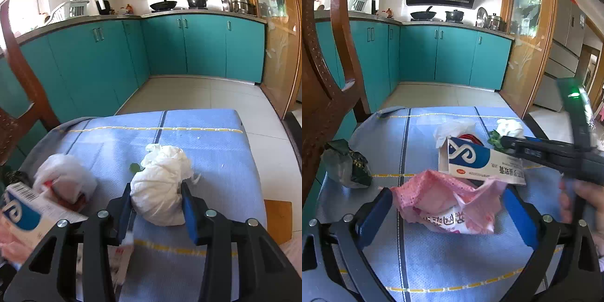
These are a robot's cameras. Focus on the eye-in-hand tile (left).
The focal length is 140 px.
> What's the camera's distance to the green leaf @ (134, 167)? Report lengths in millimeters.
Roughly 170 mm.
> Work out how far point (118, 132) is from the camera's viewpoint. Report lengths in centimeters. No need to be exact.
Roughly 23 cm.
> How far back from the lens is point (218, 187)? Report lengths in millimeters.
Roughly 129 mm.
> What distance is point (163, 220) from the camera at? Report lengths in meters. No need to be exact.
Roughly 0.10 m.
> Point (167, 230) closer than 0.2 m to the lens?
Yes.
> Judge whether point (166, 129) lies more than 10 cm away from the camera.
Yes.
